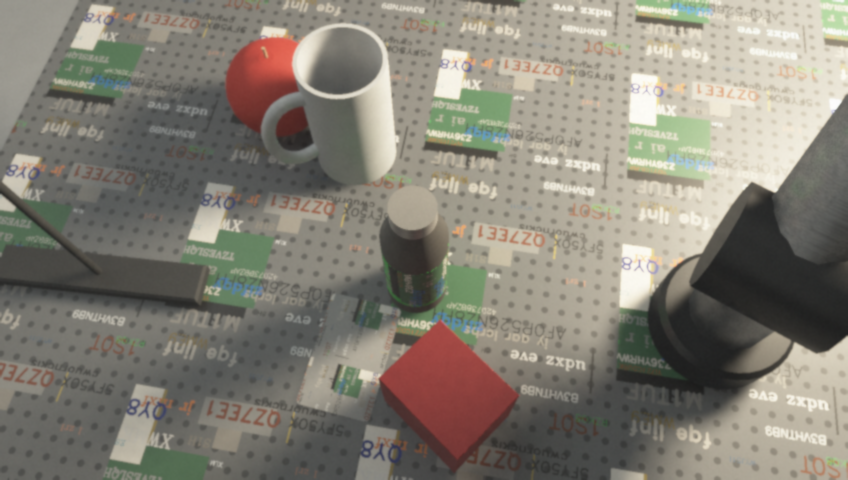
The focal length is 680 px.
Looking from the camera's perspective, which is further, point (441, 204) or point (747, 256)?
point (441, 204)

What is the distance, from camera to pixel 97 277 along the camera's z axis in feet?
1.667

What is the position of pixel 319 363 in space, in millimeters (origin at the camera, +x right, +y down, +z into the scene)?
(-76, 89, 489)

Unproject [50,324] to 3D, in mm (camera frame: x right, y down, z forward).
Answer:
(-279, 63, 505)

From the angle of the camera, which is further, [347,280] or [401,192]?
[347,280]

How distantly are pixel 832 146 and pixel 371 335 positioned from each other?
313 mm

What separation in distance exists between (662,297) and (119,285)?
39.6 cm

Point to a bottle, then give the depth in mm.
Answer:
(414,250), 416 mm

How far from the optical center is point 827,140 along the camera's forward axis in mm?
342

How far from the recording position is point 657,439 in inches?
18.28

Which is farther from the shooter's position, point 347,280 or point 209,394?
point 347,280

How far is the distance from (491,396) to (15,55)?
1594 mm

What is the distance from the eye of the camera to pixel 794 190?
0.359m

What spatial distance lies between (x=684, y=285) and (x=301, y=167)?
0.311 m

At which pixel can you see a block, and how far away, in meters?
(447, 395), 0.413 meters

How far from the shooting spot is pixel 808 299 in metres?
0.362

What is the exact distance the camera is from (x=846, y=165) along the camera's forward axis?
0.334 meters

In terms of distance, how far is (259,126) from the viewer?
53.5 centimetres

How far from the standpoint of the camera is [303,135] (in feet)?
1.886
